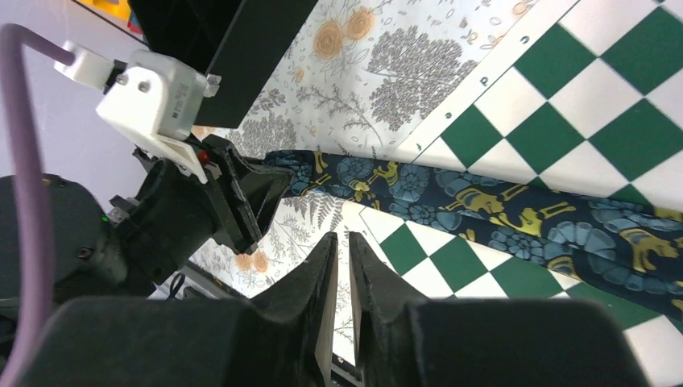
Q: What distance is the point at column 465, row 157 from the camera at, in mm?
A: 281 millimeters
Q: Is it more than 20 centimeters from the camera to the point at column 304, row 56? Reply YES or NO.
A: YES
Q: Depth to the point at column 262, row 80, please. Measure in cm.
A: 42.3 centimeters
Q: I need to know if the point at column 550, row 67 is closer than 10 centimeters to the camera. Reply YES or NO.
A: NO
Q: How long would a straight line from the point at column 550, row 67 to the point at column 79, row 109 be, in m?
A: 0.694 meters
